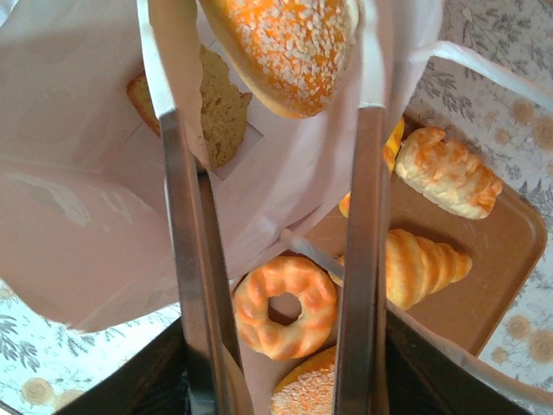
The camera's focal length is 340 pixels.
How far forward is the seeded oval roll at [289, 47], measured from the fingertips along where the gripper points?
~0.049 metres
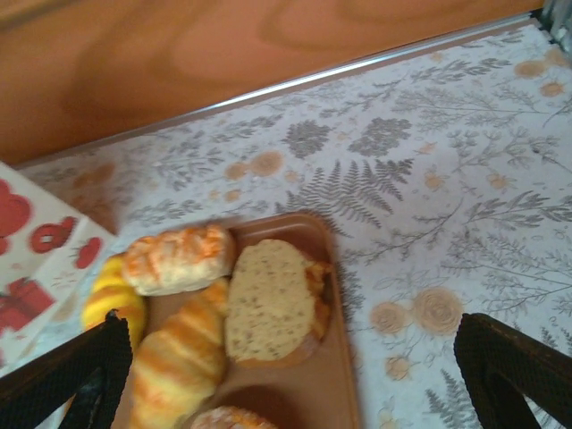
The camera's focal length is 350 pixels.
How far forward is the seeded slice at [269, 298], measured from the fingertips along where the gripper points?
~0.166 metres
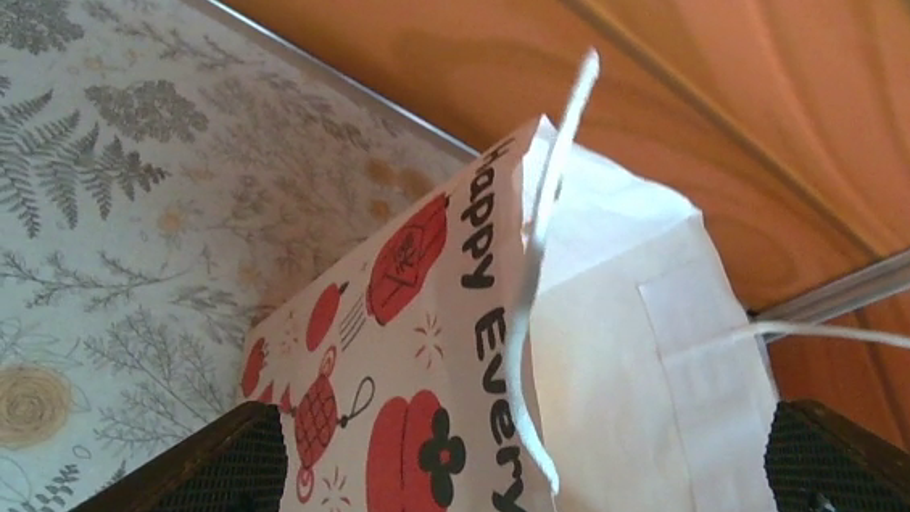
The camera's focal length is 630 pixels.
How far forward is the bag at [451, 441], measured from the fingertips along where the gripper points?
~0.079 metres
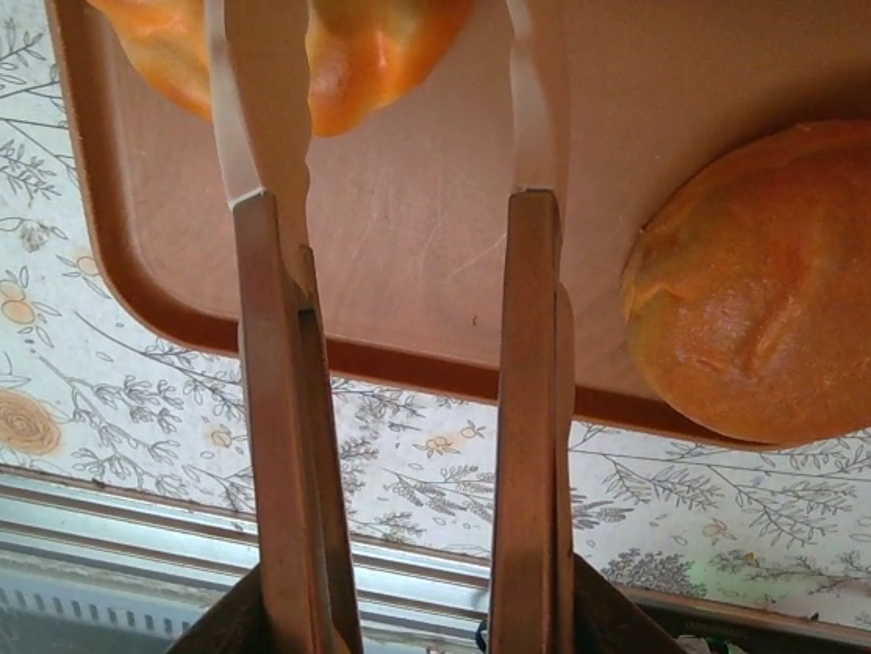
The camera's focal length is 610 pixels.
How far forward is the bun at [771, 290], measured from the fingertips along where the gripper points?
~0.072 metres
